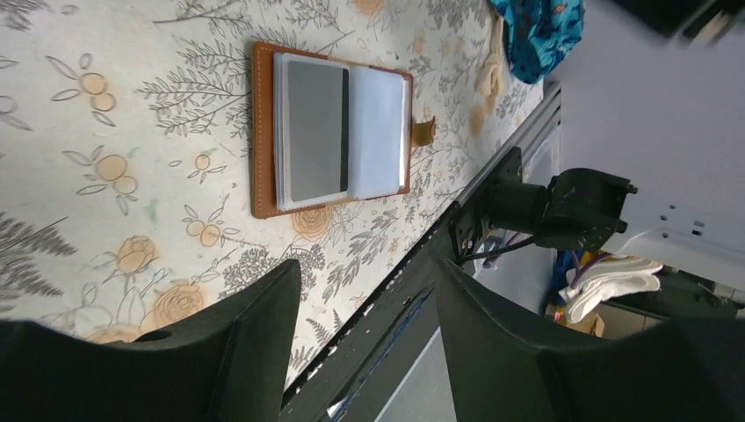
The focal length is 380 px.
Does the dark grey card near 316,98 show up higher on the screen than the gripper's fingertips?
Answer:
Yes.
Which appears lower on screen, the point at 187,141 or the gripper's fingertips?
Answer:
The gripper's fingertips are lower in the camera image.
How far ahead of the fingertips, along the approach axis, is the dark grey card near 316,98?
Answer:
I'd say 13.1 centimeters.
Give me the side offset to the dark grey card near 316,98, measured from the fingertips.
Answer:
Probably 3.5 centimeters to the left.
